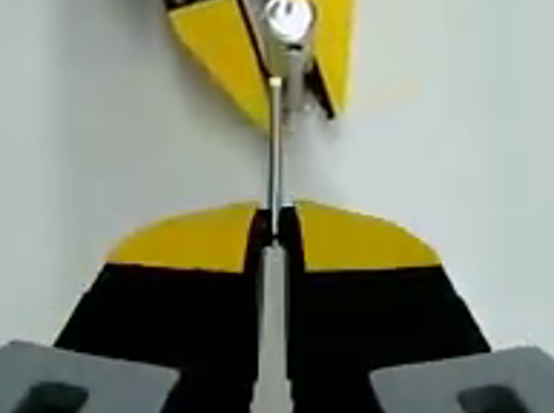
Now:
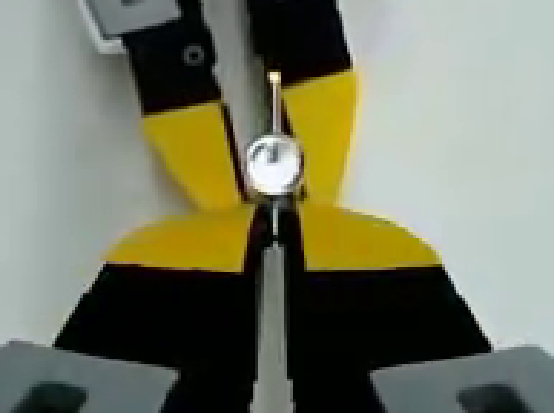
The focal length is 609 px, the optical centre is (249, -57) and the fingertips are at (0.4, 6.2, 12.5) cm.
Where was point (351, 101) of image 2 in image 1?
out of view
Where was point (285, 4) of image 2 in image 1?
out of view
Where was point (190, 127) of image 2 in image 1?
[211, 18]
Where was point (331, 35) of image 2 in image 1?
out of view
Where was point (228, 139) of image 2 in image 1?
[245, 25]
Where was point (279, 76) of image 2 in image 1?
out of view
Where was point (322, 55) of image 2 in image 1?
out of view
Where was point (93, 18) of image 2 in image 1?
out of view
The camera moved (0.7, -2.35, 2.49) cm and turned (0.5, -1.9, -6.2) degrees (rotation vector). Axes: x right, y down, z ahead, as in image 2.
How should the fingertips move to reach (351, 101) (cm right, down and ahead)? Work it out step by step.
Match in image 1: out of view, so can't triangulate
Estimated depth ≈ 15.1 cm
Right of the camera ≈ 2.6 cm
Down from the camera ≈ 4.1 cm
Offset = (right, down, depth) - fingertips = (2.6, 4.1, 15.1) - (0.4, 6.2, 12.5) = (2.2, -2.1, 2.6) cm
Between the fingers? no
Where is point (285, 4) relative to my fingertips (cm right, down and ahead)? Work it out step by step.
Match in image 1: out of view, so can't triangulate
Estimated depth ≈ 15.5 cm
Right of the camera = (x - centre x) · depth / focal length = (285 - 249) · 15.5 / 609 = 0.9 cm
Down from the camera = (y - centre y) · depth / focal length = (4 - (-57)) · 15.5 / 609 = 1.6 cm
Offset = (right, down, depth) - fingertips = (0.9, 1.6, 15.5) - (0.4, 6.2, 12.5) = (0.5, -4.6, 3.0) cm
Between the fingers? no
